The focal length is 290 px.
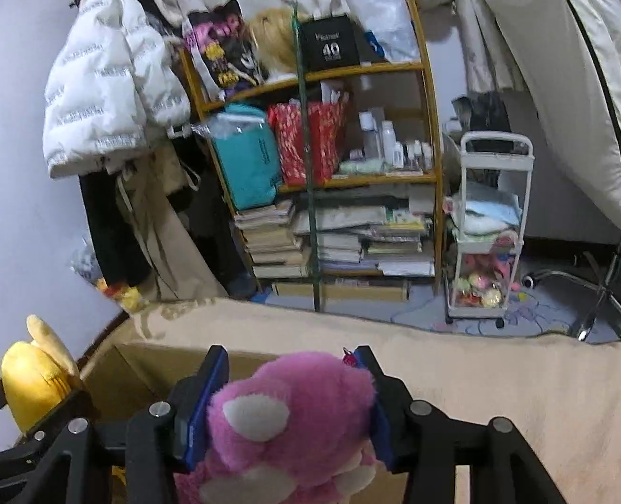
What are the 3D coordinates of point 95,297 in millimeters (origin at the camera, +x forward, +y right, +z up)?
(972, -902, -174)

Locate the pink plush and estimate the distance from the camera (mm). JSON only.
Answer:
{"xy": [287, 442], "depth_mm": 69}

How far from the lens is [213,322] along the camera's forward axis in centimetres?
42.8

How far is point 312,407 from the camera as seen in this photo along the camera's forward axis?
0.074 m

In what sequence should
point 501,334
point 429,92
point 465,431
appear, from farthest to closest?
1. point 501,334
2. point 429,92
3. point 465,431

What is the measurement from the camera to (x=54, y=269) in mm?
793

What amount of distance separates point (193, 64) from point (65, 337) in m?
1.125

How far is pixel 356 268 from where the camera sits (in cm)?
98.2

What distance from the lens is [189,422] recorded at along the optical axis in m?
0.064

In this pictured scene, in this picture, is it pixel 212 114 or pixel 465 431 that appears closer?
pixel 465 431

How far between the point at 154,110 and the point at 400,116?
30.97 inches

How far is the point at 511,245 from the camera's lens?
61.1 centimetres

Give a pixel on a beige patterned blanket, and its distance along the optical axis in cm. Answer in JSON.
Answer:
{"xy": [504, 390], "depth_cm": 23.3}

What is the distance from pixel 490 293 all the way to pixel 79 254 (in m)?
1.465

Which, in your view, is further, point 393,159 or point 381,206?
point 381,206

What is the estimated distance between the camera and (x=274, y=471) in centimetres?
6.8

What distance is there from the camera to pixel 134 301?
0.962 metres

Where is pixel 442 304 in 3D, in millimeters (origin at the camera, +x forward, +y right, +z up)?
(908, 451, -170)

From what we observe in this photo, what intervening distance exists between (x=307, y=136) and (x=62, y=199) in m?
0.950
